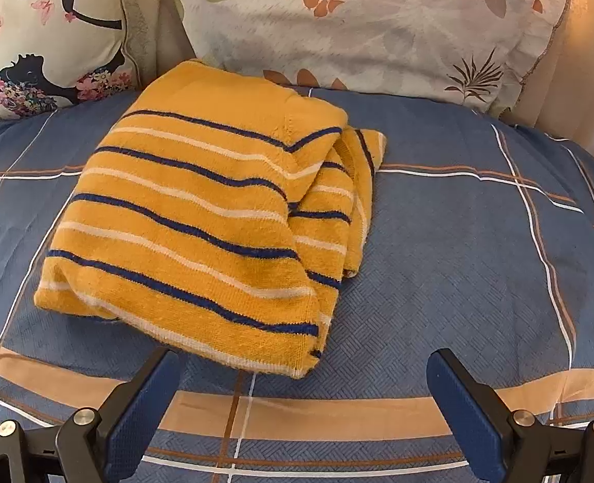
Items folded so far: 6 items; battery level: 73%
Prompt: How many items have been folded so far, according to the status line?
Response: According to the status line, 6 items have been folded so far.

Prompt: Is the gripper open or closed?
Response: It is open.

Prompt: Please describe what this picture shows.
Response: A folded yellow knitted item with navy and white stripes lies on a patterned blue cover in front of two decorated pillows, with the two jaws of a gripper visible at the lower edge.

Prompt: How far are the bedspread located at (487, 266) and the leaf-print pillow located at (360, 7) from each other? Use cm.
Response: 28.3 cm.

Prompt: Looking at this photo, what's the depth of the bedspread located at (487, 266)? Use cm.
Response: 20.9 cm.

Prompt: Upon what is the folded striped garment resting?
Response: On the blue bedspread.

